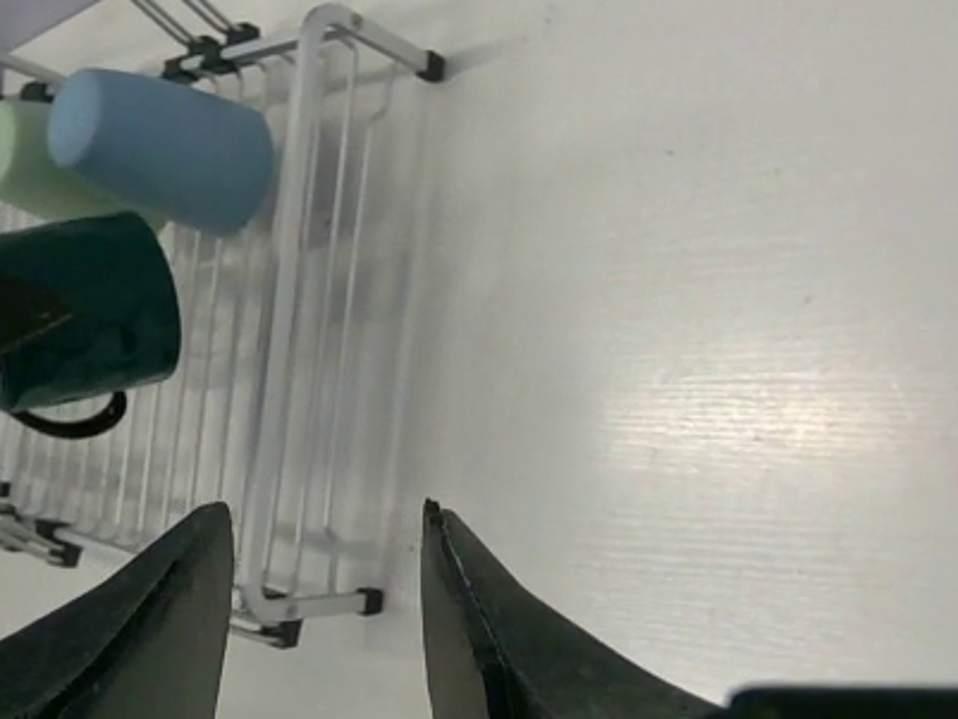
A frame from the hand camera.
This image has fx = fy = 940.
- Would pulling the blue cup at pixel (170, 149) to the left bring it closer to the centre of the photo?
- no
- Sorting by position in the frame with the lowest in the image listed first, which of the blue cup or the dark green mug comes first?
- the dark green mug
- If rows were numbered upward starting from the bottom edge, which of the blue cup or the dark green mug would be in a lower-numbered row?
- the dark green mug
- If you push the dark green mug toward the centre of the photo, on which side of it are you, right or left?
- left
